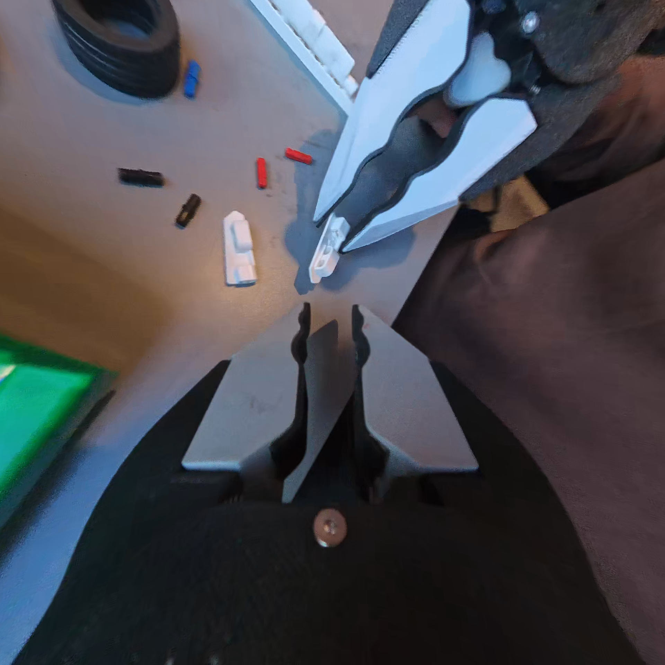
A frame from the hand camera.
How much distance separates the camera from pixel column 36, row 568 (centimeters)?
10.2 centimeters
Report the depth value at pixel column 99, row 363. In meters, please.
0.116 meters
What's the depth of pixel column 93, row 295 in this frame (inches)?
4.6 inches
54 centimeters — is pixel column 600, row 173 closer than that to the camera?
Yes
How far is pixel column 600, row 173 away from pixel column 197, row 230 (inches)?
13.6 inches
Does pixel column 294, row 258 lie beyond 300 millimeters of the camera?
No
